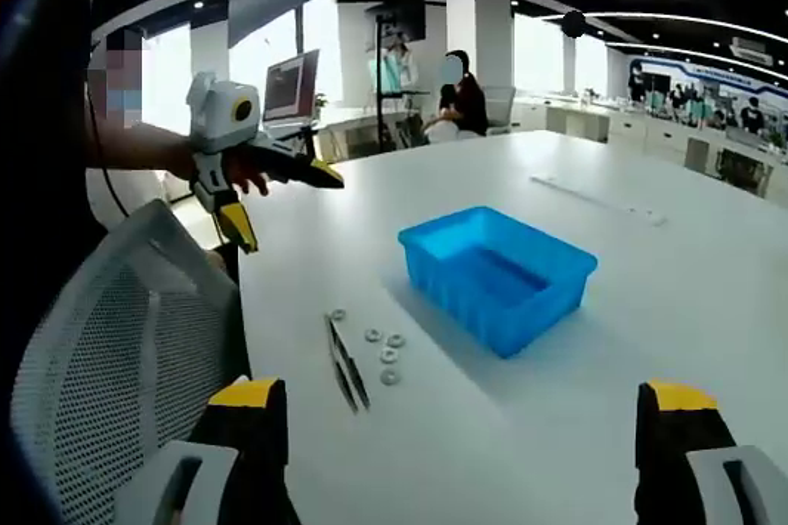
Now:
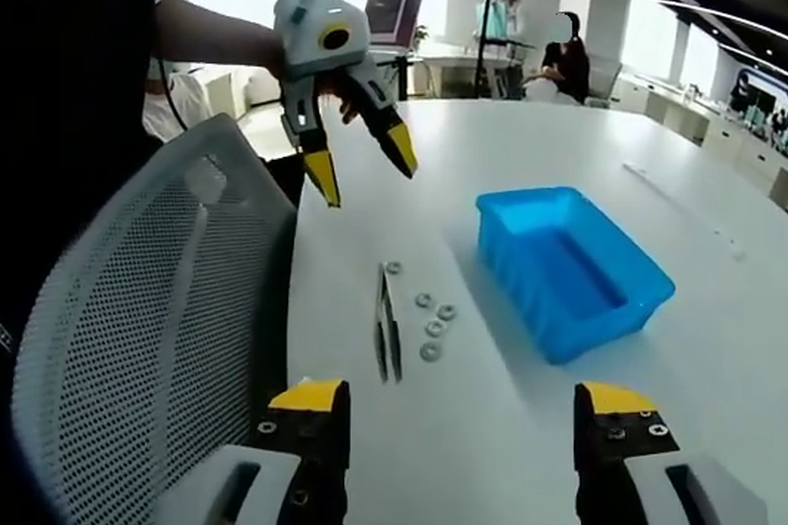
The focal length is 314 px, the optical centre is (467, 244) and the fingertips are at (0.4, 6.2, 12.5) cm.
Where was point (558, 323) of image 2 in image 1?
[495, 317]
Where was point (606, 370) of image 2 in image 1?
[557, 350]
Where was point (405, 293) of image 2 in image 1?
[354, 333]
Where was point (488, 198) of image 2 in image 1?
[408, 233]
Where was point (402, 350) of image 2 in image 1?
[364, 382]
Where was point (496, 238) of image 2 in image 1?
[423, 266]
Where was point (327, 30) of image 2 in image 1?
[237, 102]
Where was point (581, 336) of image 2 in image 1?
[521, 327]
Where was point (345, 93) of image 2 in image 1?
[252, 163]
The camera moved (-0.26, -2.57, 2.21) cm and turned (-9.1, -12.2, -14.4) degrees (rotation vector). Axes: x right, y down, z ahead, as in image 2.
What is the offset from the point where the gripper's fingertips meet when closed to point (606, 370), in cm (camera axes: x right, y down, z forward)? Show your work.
In image 1: (557, 350)
Lens distortion: too large to triangulate
Estimated depth ≈ 21.3 cm
Right of the camera ≈ 10.8 cm
Down from the camera ≈ 9.8 cm
From the fingertips = (right, down, depth) − fingertips = (10.8, 9.8, 21.3) − (0.4, 6.2, 12.5) = (10.4, 3.6, 8.8) cm
If I closed now, would that point be between the fingertips? no
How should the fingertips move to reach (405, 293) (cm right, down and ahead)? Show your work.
In image 1: (354, 333)
Lens distortion: too large to triangulate
Estimated depth ≈ 26.2 cm
Right of the camera ≈ -5.3 cm
Down from the camera ≈ 4.2 cm
From the fingertips = (right, down, depth) − fingertips = (-5.3, 4.2, 26.2) − (0.4, 6.2, 12.5) = (-5.7, -2.0, 13.7) cm
If I closed now, would that point be between the fingertips? no
